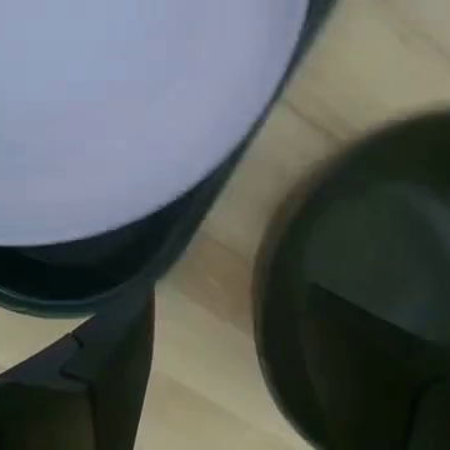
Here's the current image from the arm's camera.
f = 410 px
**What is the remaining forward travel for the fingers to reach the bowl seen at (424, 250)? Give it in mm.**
around 106 mm

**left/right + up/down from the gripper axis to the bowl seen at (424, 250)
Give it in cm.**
11.7 cm to the right, 3.3 cm down

